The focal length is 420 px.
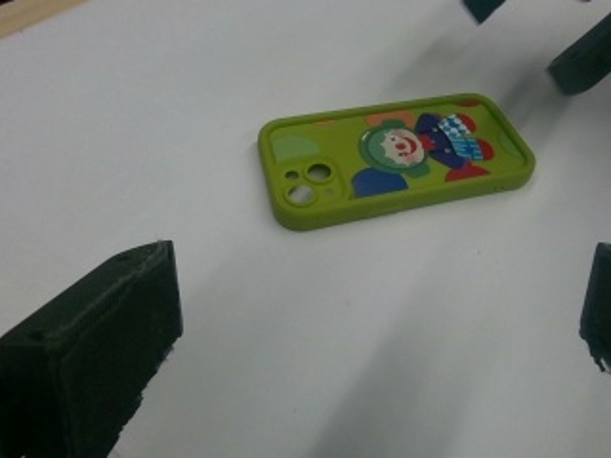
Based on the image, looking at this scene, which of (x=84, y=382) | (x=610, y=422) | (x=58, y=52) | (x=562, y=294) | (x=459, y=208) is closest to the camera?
(x=84, y=382)

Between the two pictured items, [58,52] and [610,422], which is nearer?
[610,422]

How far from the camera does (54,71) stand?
0.302m

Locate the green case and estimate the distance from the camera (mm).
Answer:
(394, 159), 229 mm

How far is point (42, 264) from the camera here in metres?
0.209

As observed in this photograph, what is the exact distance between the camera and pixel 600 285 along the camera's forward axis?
7.9 cm

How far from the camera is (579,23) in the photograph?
33.7 cm

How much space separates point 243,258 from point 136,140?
11.1 cm

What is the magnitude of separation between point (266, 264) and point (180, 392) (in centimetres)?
6.7

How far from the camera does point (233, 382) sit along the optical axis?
0.172 m

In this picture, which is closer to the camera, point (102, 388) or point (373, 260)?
point (102, 388)

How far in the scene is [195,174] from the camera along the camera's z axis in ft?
0.790

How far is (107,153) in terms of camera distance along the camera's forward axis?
253 millimetres

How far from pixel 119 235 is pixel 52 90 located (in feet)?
0.460

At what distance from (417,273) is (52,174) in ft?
0.679

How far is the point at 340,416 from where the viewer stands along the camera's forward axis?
162 millimetres

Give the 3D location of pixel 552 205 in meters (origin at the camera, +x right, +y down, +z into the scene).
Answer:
(0.140, -0.014, 0.222)

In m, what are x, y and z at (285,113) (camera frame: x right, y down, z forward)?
(-0.012, -0.075, 0.271)
